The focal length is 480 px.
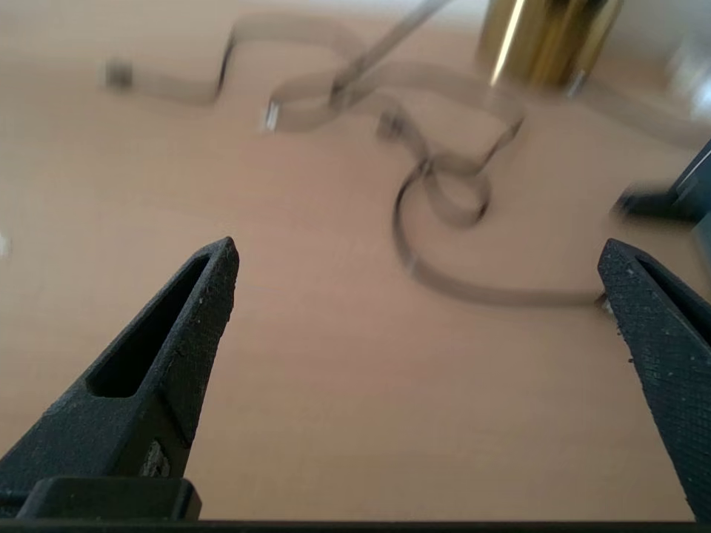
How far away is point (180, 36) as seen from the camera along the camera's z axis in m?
0.47

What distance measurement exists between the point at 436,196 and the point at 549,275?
10.4 cm

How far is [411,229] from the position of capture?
35.0cm

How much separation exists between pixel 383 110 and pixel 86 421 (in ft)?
1.30

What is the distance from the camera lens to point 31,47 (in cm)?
44.1

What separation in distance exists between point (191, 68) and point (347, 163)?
182 mm

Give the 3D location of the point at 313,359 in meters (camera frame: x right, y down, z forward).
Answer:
(-0.025, 0.056, 0.287)

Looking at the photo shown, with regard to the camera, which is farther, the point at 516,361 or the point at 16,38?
the point at 16,38

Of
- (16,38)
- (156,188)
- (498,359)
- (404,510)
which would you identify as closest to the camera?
(404,510)

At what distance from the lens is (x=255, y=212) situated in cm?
35.0

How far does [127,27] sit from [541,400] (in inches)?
19.45

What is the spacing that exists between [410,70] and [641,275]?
414mm

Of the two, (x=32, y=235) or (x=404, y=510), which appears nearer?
(x=404, y=510)

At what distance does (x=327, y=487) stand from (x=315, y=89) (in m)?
0.34

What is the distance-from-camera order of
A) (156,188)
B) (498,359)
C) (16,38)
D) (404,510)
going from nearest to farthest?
(404,510)
(498,359)
(156,188)
(16,38)

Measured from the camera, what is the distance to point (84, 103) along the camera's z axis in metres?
0.40

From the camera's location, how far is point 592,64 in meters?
0.44

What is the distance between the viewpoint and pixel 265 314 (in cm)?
30.2

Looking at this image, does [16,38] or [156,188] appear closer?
[156,188]

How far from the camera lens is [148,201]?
34.8 centimetres

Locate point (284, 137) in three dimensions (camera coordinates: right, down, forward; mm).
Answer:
(-58, -106, 397)

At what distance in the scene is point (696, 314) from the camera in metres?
0.09

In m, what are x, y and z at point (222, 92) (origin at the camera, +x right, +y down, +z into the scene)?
(-0.116, -0.152, 0.425)
